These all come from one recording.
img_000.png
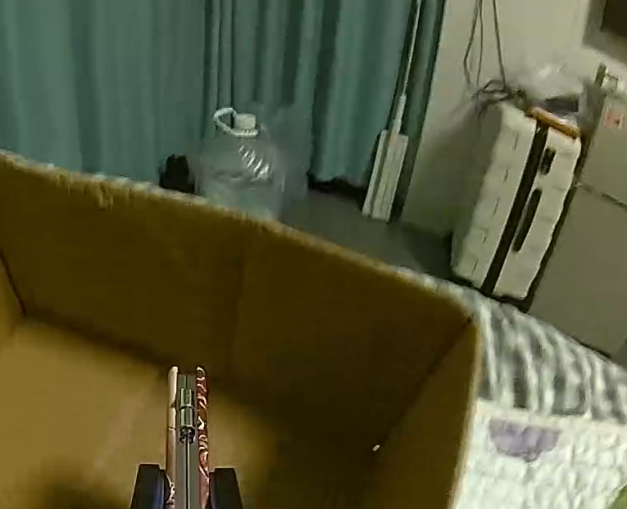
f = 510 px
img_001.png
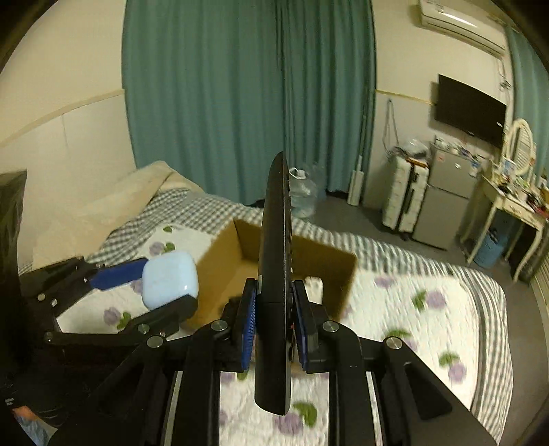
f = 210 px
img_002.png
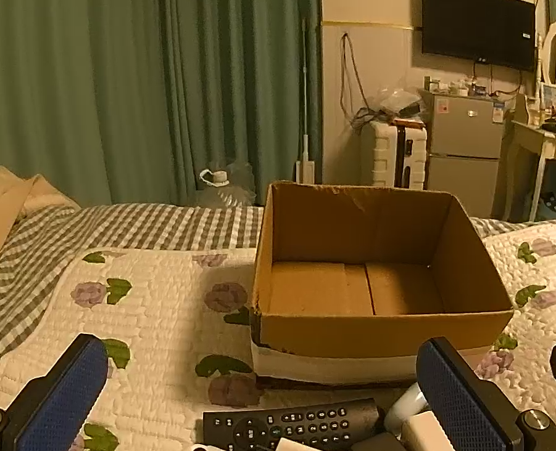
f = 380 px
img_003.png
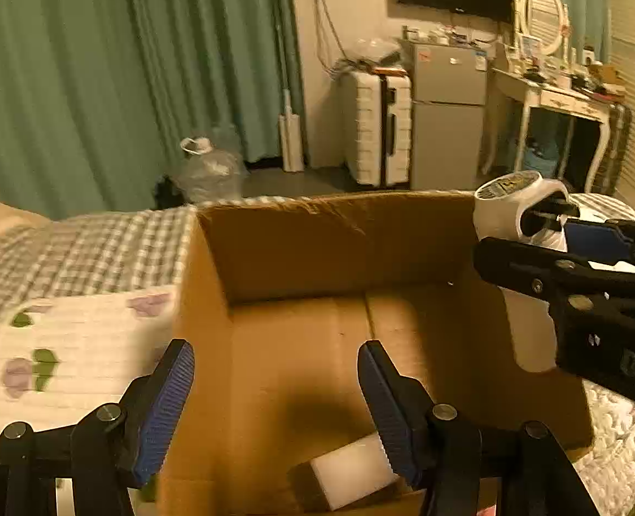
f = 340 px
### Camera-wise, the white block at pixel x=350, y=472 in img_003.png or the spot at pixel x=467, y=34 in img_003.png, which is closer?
Going with the white block at pixel x=350, y=472 in img_003.png.

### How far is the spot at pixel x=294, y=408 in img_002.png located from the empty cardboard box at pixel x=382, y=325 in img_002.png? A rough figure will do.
Estimated: 0.1 m.

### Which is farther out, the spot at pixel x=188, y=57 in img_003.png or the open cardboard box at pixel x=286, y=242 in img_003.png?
That would be the spot at pixel x=188, y=57 in img_003.png.

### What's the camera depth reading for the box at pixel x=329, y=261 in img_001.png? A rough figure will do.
0.3 m from the camera.

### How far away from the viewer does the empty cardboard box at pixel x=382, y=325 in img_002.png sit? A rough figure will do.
About 0.3 m from the camera.

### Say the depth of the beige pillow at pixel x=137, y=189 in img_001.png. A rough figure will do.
0.6 m, roughly.

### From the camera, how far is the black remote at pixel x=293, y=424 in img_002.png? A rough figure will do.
About 0.3 m.

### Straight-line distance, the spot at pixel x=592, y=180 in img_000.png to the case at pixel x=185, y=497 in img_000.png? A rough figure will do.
My estimate is 1.6 m.

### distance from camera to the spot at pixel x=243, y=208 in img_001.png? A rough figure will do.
Around 0.6 m.

